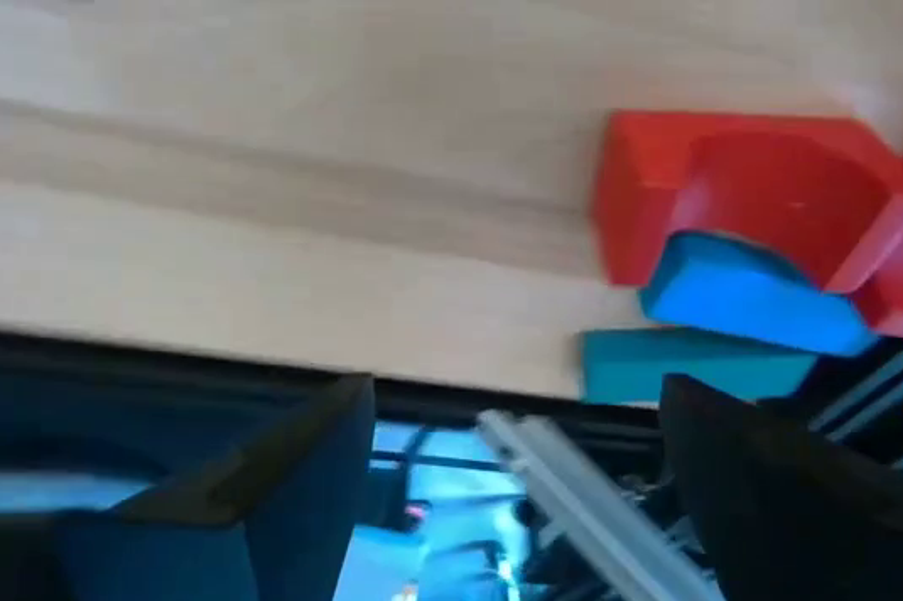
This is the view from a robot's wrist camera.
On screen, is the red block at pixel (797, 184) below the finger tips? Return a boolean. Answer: false
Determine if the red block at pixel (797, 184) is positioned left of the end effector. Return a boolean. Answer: false
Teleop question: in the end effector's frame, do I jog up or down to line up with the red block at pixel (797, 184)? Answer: up
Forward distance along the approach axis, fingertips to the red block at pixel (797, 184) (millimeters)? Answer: 24
